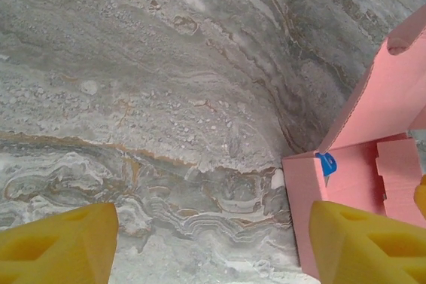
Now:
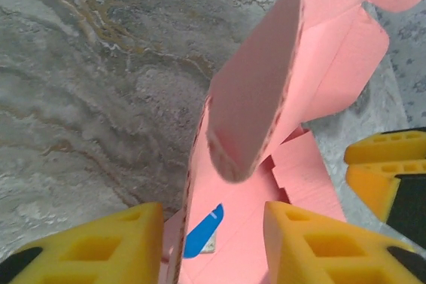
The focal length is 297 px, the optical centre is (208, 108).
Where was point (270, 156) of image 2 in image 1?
[375, 146]
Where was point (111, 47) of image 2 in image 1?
[294, 41]
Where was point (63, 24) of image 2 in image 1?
[275, 21]
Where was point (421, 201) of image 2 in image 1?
out of view
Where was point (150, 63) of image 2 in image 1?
[311, 58]
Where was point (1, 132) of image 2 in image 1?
[240, 62]
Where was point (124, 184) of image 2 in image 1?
[284, 119]
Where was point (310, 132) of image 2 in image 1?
[412, 139]
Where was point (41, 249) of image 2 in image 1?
on the gripper
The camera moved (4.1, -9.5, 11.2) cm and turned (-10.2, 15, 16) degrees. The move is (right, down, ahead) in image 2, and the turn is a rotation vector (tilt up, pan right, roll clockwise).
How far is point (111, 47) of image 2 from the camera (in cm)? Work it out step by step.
Same point in image 1: (294, 41)
Lens distortion: small
Without the rotation = (294, 41) rotated by (10.2, -15, -16) degrees = (188, -25)
Shift in x = 188 - 111 = 77 px
Pixels from centre = 188 - 208 = -20 px
Depth = (focal length * move right - pixels from centre * move ahead) / shift = (297 * 4.1 - (-20) * 11.2) / 77 = (1217.7 - (-224)) / 77 = 1441.7 / 77 = 18.7 cm
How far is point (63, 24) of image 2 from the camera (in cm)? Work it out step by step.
Same point in image 1: (275, 21)
Lens distortion: small
Without the rotation = (275, 21) rotated by (10.2, -15, -16) degrees = (163, -44)
Shift in x = 163 - 63 = 100 px
Pixels from centre = 163 - 208 = -45 px
Depth = (focal length * move right - pixels from centre * move ahead) / shift = (297 * 4.1 - (-45) * 11.2) / 100 = (1217.7 - (-504)) / 100 = 1721.7 / 100 = 17.2 cm
